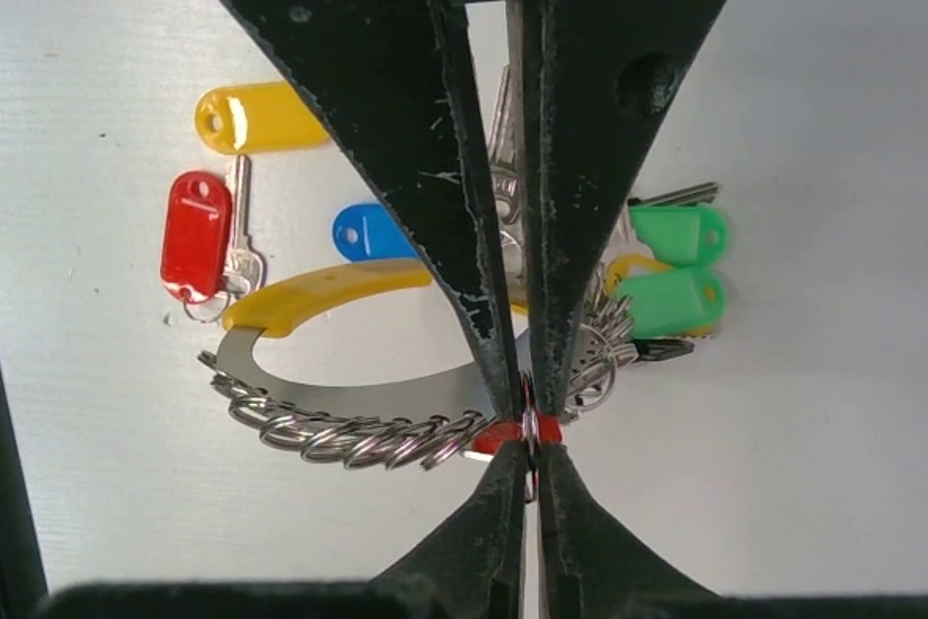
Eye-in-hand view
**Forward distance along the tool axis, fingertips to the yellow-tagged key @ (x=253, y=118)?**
~13.5 centimetres

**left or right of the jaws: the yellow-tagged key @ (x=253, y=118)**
Left

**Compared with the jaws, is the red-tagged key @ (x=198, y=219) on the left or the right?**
Left

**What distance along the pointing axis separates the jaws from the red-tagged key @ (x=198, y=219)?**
~11.8 centimetres

